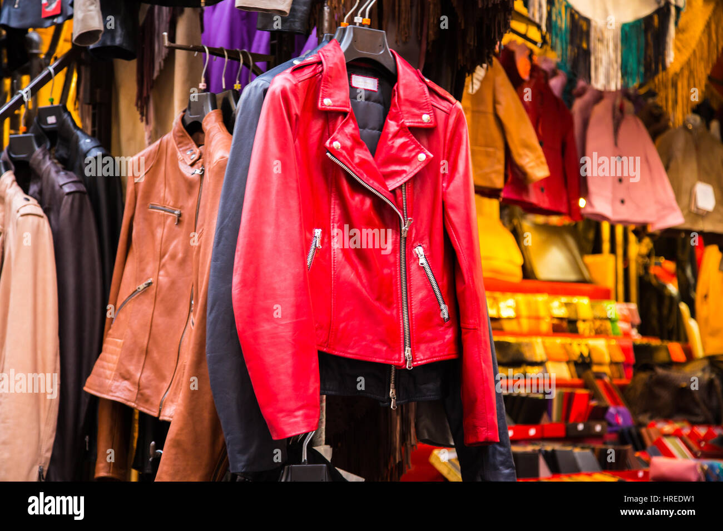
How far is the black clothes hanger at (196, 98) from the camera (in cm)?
213.7
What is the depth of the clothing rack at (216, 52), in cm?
224.8
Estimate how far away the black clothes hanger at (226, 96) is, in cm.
209.4
